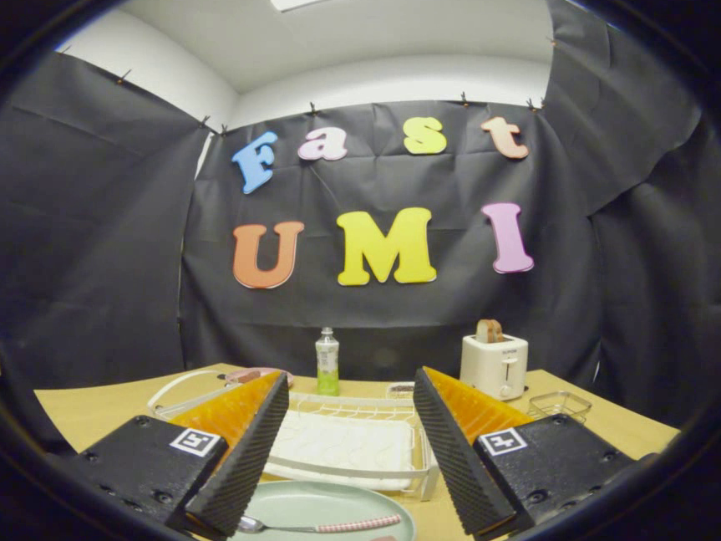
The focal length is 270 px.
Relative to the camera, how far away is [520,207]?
89.9 cm

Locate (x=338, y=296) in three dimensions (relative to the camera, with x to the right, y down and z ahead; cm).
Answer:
(-7.8, 10.8, 97.1)

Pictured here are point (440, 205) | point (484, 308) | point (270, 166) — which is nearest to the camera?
point (484, 308)

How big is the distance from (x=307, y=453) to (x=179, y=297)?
1040 mm

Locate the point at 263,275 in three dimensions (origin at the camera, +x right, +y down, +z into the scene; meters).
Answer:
(-0.387, 0.023, 1.031)

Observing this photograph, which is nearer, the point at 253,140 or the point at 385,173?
the point at 385,173

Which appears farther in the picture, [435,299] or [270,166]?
[270,166]

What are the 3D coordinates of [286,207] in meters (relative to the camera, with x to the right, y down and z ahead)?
(-0.310, -0.304, 1.083)

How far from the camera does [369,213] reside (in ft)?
3.350

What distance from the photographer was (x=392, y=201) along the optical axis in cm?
101.1

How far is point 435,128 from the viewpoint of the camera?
3.420 ft

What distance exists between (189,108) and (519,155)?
2004 mm

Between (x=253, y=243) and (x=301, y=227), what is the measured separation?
22.2cm

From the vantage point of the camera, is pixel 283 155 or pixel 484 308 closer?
pixel 484 308

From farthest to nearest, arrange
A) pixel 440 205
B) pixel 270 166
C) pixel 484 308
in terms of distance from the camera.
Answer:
pixel 270 166 → pixel 440 205 → pixel 484 308

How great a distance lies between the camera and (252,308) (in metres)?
1.009

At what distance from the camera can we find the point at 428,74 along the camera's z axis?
1.238m

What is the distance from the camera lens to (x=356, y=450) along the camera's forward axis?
331 millimetres

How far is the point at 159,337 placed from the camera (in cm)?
86.6

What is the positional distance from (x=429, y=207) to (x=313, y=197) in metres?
0.471

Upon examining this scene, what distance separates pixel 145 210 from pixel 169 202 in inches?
5.58

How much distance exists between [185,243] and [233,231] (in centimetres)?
25.2

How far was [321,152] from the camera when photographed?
43.68 inches
